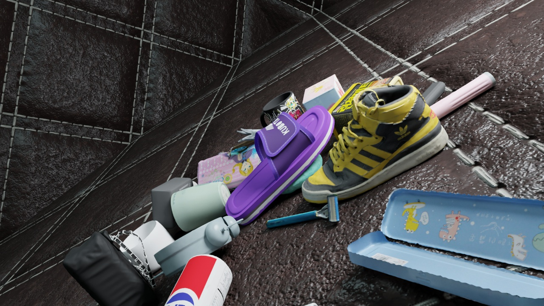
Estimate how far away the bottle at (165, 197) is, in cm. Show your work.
Edge pixels: (187, 177), (166, 228)
True span across the line of sight ≈ 12.5 cm
Span in the image = √((187 - 166)² + (228 - 177)²) = 55 px
Focal length ≈ 390 px
Depth = focal length · true span / span in the image = 390 · 12.5 / 55 = 88.6 cm
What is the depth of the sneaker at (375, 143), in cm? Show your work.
Edge pixels: (302, 194), (440, 122)
True span across the line of sight ≈ 23.8 cm
Span in the image = √((440 - 302)² + (194 - 122)²) = 156 px
Depth = focal length · true span / span in the image = 390 · 23.8 / 156 = 59.5 cm
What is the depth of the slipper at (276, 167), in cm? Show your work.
Edge pixels: (225, 207), (327, 110)
True span across the line of sight ≈ 25.6 cm
Span in the image = √((327 - 225)² + (207 - 110)²) = 141 px
Depth = focal length · true span / span in the image = 390 · 25.6 / 141 = 70.8 cm
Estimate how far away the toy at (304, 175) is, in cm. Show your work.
Edge pixels: (321, 156), (284, 194)
True span across the line of sight ≈ 9.9 cm
Span in the image = √((321 - 284)² + (194 - 156)²) = 53 px
Depth = focal length · true span / span in the image = 390 · 9.9 / 53 = 72.8 cm
